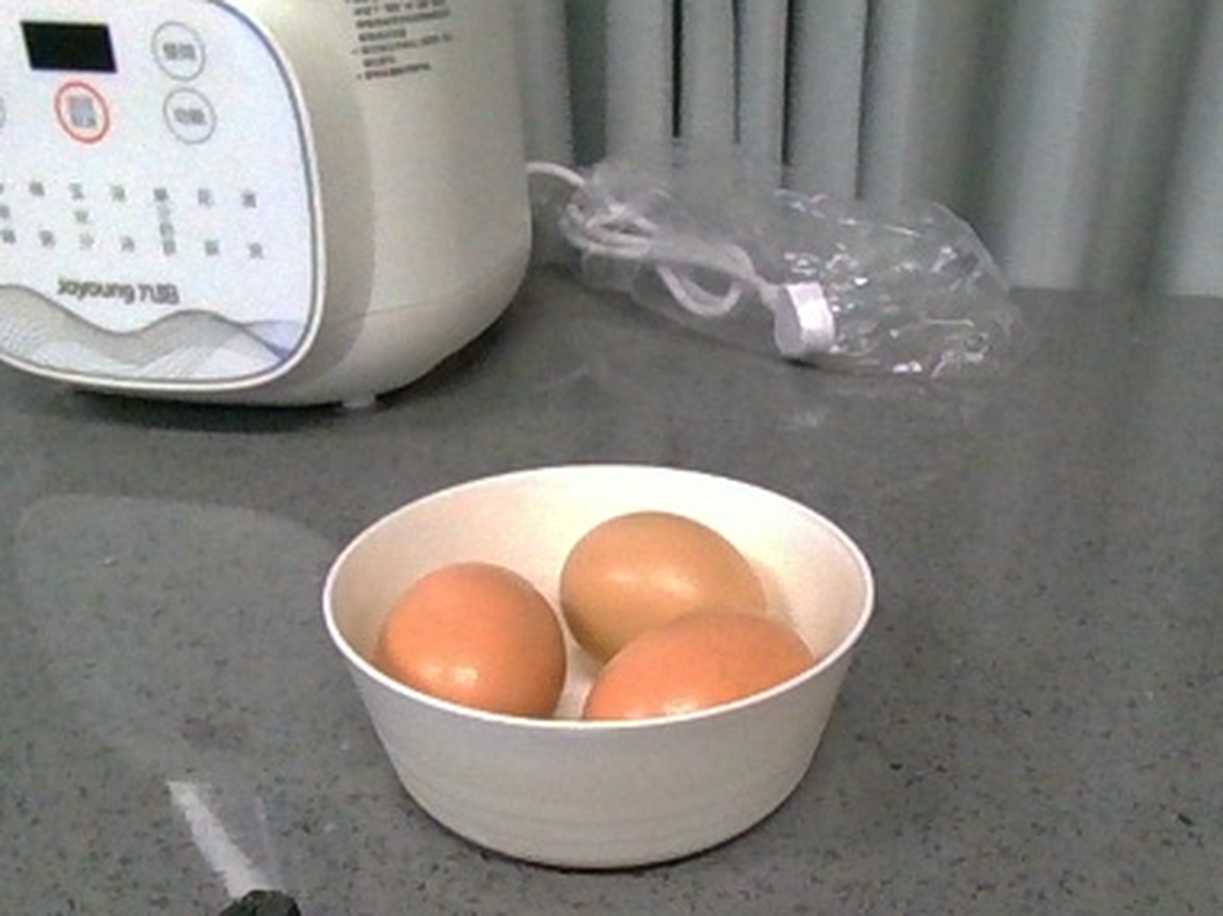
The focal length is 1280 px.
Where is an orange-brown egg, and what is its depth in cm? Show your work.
Position in the image: (709, 661)
Edges: (591, 692), (794, 634)
Apparent size = √((794 - 591)² + (692 - 634)²) = 211 px
Actual size ≈ 4.6 cm
Depth = focal length · actual size / apparent size = 1280 · 4.6 / 211 = 27.9 cm
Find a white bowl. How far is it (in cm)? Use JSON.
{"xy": [558, 792], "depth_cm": 24.7}
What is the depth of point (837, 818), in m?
0.286
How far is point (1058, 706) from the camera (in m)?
0.328
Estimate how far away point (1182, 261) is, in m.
0.690
